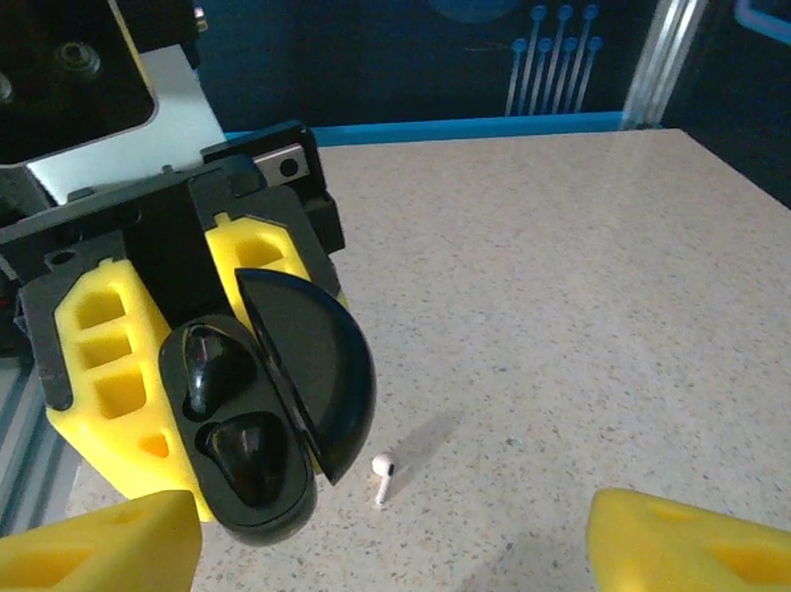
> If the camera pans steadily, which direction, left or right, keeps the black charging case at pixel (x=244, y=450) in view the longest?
Left.
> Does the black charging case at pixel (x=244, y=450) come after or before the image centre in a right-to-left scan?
After.
